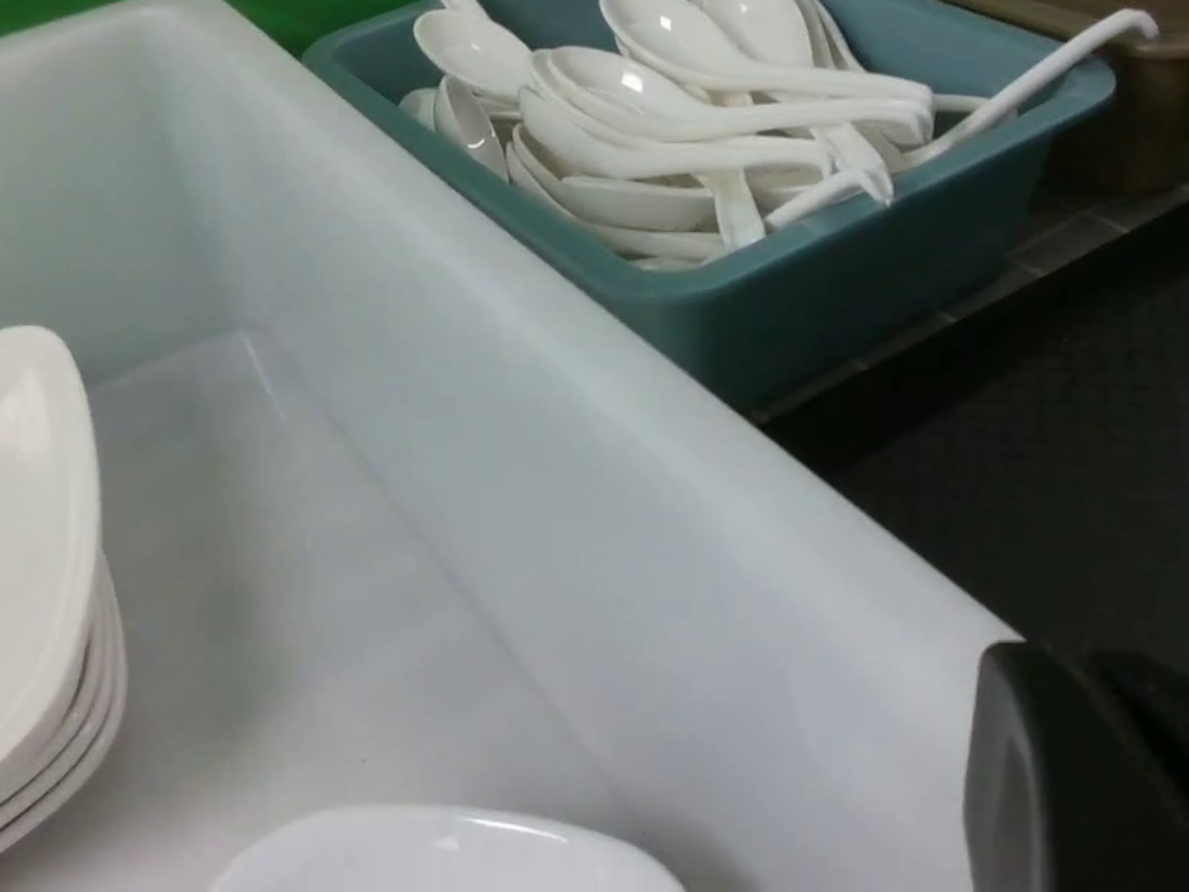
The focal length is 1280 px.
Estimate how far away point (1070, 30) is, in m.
0.512
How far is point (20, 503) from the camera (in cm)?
44.5
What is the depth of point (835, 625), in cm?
22.6
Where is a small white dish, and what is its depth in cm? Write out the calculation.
Location: (387, 847)
Edge pixels: (249, 848), (636, 848)
Size in the image = 636 - 249 = 387 px
Actual size: about 9.1 cm
Distance = focal length * actual size / size in the image = 1280 * 9.1 / 387 = 30.1 cm
